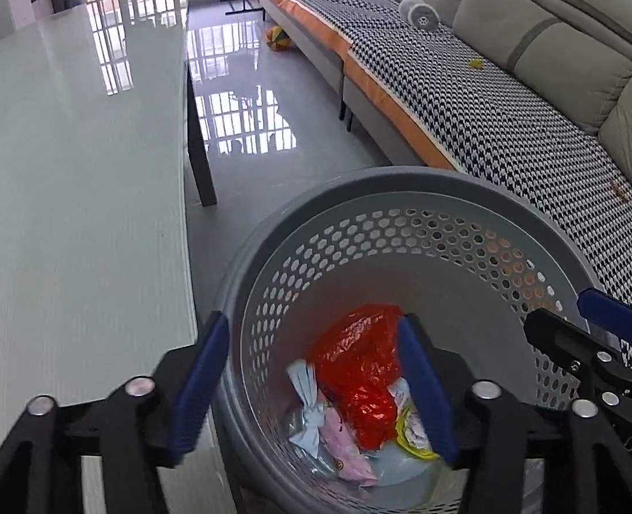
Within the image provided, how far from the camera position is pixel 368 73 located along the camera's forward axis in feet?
3.28

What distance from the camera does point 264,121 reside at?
1506 mm

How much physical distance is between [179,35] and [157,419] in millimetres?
477

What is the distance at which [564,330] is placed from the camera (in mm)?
124

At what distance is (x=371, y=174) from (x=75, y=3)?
3.36 m

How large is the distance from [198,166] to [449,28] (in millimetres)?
1230

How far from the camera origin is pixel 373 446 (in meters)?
0.34

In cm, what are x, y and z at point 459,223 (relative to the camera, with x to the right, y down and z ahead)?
(12.0, -2.6, 28.0)

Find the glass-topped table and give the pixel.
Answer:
(23,189)

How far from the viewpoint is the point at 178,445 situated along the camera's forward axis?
65 millimetres

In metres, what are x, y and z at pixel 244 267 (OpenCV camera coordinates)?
(-0.042, 0.006, 0.207)

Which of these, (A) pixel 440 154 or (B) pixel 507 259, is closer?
(B) pixel 507 259

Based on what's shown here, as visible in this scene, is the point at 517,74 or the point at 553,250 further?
the point at 517,74

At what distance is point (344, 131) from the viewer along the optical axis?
1.48 metres

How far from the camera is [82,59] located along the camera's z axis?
13.86 inches

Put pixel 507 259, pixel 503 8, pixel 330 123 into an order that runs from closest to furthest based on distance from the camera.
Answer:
pixel 507 259 < pixel 503 8 < pixel 330 123

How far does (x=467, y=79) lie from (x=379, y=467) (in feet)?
3.42

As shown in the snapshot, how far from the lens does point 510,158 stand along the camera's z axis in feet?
2.27
